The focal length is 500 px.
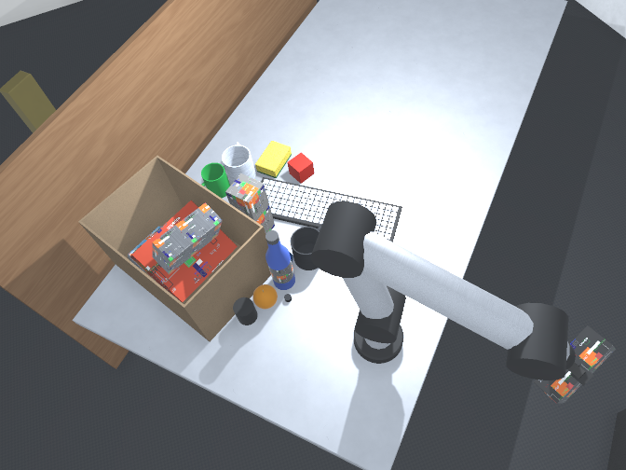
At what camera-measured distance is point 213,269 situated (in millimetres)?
1340

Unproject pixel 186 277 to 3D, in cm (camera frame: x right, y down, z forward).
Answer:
(-32.7, 11.0, 131.0)

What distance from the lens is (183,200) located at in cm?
148.7

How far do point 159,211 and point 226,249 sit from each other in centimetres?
25.6

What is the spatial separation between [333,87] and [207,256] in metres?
0.786

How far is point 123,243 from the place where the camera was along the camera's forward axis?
1.411m

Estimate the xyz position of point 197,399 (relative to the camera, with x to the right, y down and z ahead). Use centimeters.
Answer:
(-44.1, 62.3, 191.8)

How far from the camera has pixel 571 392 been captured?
1.042m

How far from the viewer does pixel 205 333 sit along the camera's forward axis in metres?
1.247

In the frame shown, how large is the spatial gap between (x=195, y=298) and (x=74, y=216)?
0.632 m

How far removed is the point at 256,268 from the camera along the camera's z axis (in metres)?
1.286

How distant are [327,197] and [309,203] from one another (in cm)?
5.7

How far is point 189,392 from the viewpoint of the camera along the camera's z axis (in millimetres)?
1935

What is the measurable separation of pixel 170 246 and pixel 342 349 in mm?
486

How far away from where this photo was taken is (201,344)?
1290mm

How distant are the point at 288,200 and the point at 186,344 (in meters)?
0.498

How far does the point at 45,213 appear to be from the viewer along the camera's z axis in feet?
4.649

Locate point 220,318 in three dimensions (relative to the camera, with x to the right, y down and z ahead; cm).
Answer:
(-23.4, 21.0, 127.0)
